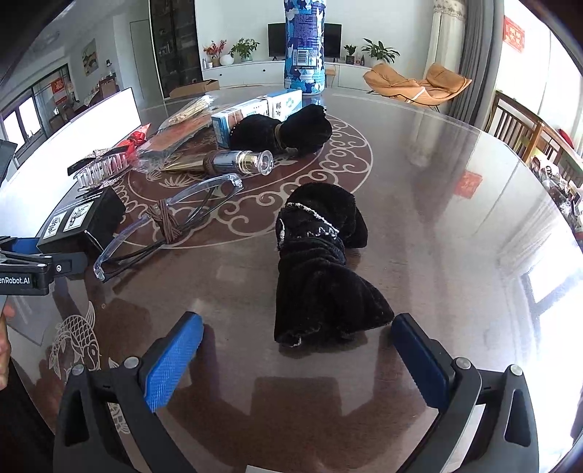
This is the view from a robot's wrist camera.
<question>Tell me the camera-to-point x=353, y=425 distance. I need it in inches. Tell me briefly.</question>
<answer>About 3.2 in from the camera.</answer>
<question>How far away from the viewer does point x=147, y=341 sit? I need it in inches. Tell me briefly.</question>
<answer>Point x=147, y=341 sits about 4.1 in away.</answer>
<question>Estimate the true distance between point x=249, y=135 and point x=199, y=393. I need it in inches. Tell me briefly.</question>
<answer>Around 8.0 in.</answer>
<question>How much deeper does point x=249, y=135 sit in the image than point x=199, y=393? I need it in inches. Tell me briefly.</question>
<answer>I'd say 3.9 in.</answer>
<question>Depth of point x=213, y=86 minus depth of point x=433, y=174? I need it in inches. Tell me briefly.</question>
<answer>Around 77.8 in deeper.</answer>
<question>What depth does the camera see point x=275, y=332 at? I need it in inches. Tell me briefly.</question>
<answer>It's about 3.6 in away.</answer>
